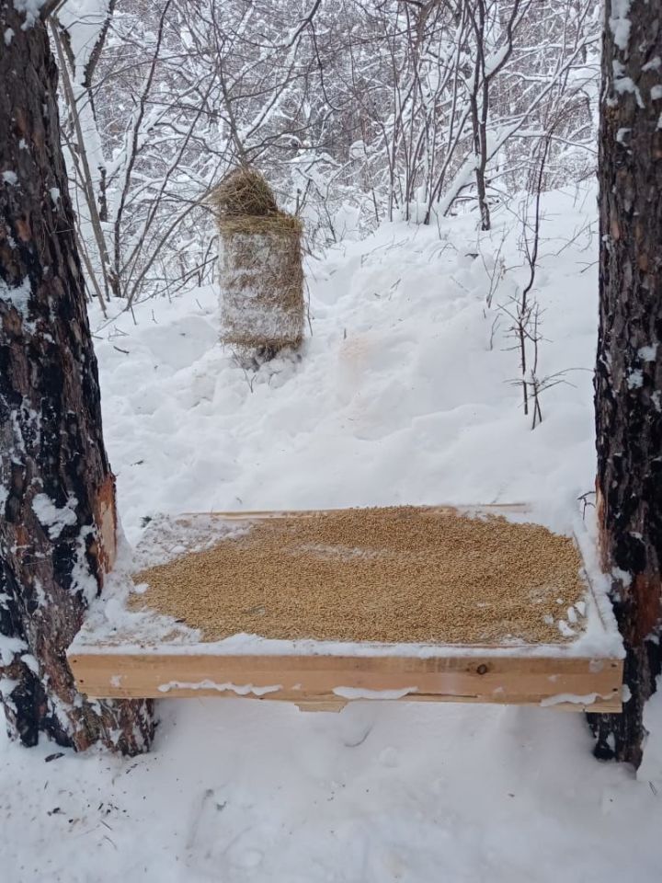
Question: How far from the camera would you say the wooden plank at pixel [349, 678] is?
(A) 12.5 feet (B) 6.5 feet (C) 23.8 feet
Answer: (B) 6.5 feet

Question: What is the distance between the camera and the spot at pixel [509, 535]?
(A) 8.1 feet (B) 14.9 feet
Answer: (A) 8.1 feet

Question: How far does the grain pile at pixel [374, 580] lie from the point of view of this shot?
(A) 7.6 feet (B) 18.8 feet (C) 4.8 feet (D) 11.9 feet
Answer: (A) 7.6 feet

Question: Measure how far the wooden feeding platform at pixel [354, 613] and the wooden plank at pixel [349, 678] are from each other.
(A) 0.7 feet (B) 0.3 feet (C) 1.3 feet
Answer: (A) 0.7 feet

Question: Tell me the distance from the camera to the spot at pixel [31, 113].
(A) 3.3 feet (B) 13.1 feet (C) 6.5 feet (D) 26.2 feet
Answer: (C) 6.5 feet

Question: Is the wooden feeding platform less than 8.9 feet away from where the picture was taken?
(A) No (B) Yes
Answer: (B) Yes

